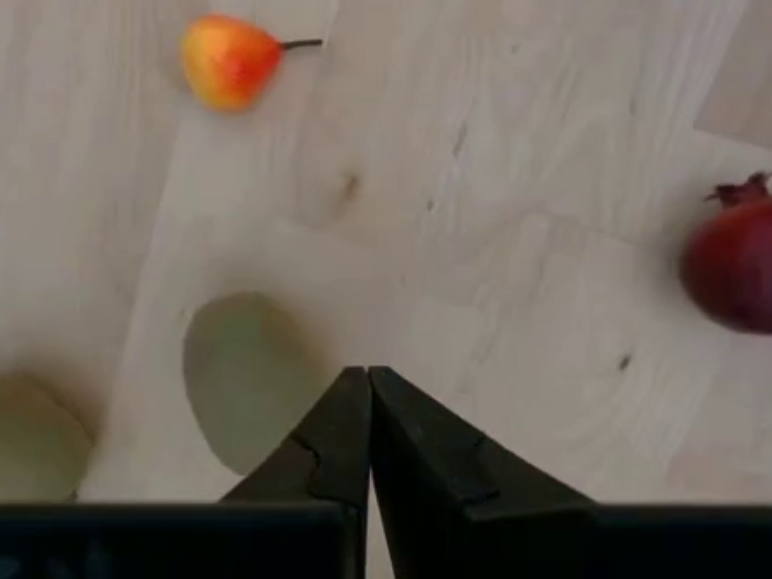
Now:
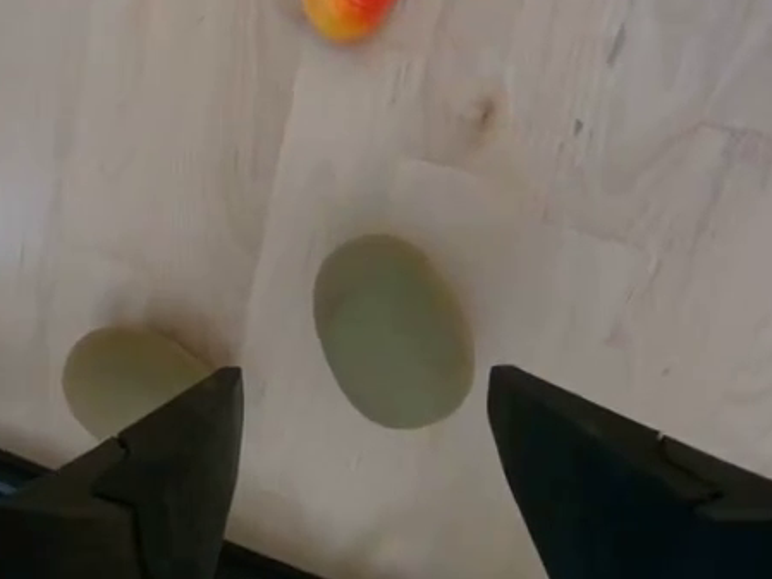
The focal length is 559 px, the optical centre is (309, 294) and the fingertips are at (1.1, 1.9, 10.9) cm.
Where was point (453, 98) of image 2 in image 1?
[322, 168]
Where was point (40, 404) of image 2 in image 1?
out of view
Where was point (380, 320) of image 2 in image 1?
[246, 374]
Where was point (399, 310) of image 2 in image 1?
[264, 365]
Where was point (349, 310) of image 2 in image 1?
[217, 364]
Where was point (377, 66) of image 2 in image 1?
[254, 136]
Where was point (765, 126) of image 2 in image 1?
[579, 214]
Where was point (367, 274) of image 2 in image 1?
[236, 329]
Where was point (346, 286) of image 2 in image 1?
[216, 340]
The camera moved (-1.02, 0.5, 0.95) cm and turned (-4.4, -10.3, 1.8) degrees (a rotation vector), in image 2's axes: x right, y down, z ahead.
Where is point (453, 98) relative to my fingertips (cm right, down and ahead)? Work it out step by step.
In image 1: (322, 168)
Lens distortion: small
Without the rotation = (322, 168) rotated by (4.4, 10.3, -1.8) degrees = (421, 117)
Parallax in x = 421 - 453 = -32 px
Pixels from centre = 421 - 309 = 112 px
Depth = (focal length * move right - pixels from centre * move ahead) / parallax = (559 * (-1.02) - 112 * 0.95) / (-32) = (-570.18 - 106.4) / (-32) = -676.58 / (-32) = 21.1 cm
Right of the camera = (x - centre x) * depth / focal length = (453 - 309) * 21.1 / 559 = 5.4 cm
Down from the camera = (y - centre y) * depth / focal length = (98 - 294) * 21.1 / 559 = -7.4 cm
Offset = (right, down, depth) - fingertips = (5.4, -7.4, 21.1) - (1.1, 1.9, 10.9) = (4.3, -9.3, 10.2) cm
If I closed now, would that point be between the fingertips? no
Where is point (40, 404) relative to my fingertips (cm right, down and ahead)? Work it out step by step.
In image 1: out of view, so can't triangulate
Depth ≈ 30.3 cm
Right of the camera = (x - centre x) * depth / focal length = (40 - 309) * 30.3 / 559 = -14.6 cm
Down from the camera = (y - centre y) * depth / focal length = (404 - 294) * 30.3 / 559 = 6.0 cm
Offset = (right, down, depth) - fingertips = (-14.6, 6.0, 30.3) - (1.1, 1.9, 10.9) = (-15.7, 4.1, 19.4) cm
If I closed now, would that point be between the fingertips? no
